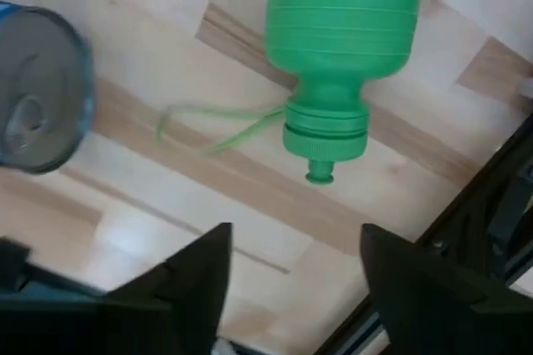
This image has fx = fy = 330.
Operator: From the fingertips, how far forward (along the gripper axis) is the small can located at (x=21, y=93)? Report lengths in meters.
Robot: 0.060 meters
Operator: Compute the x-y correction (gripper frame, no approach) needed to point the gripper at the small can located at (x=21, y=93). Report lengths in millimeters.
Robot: left: 126 millimeters / up: 41 millimeters
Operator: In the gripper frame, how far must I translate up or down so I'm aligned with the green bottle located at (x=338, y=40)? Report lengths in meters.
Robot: up: 0.063 meters
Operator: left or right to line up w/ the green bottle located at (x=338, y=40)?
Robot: right
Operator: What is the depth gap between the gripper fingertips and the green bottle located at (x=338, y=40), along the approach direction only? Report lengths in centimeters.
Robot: 5.0 centimeters
